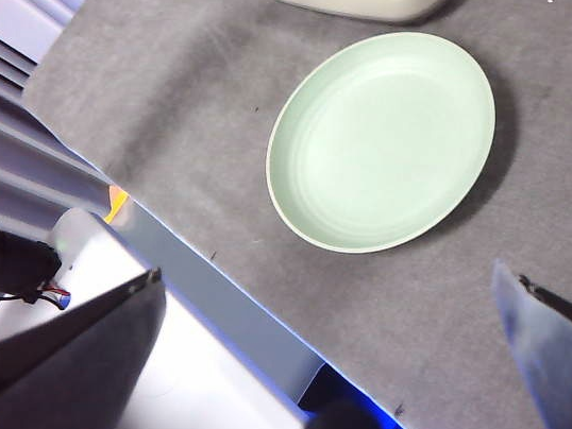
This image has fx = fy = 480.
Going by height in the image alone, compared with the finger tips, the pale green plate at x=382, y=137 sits higher.
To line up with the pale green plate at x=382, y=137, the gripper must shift right.
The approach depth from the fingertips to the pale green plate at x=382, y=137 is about 272 millimetres.
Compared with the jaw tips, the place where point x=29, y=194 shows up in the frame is higher.
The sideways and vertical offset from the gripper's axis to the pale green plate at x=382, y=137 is 40 millimetres right and 32 millimetres down.
